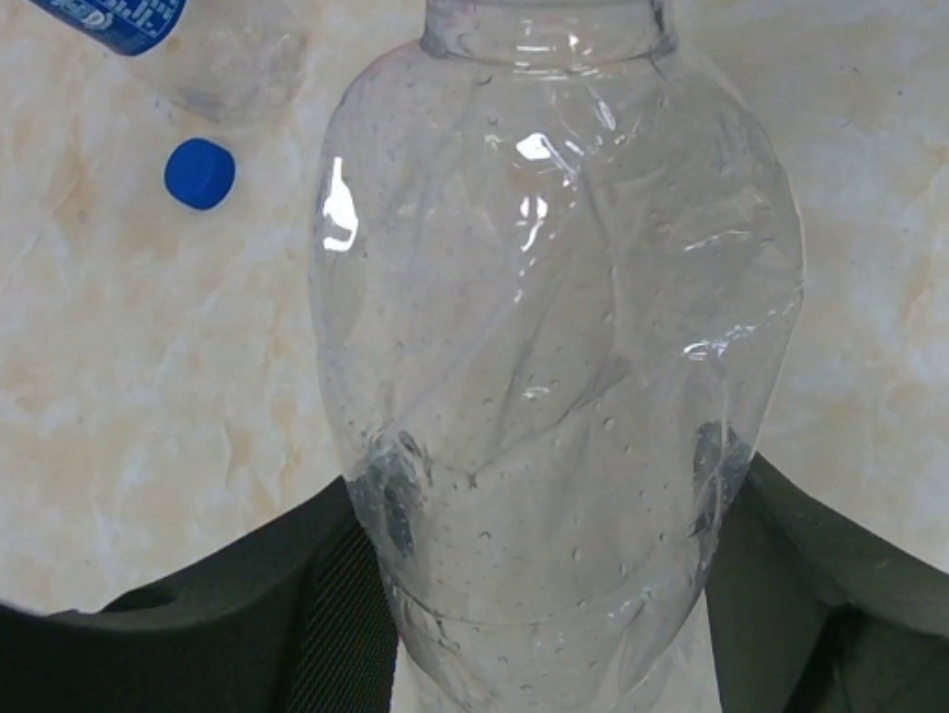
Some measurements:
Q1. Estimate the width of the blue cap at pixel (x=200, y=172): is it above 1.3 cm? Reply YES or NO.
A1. YES

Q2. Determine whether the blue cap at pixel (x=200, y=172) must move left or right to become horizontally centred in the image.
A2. Right

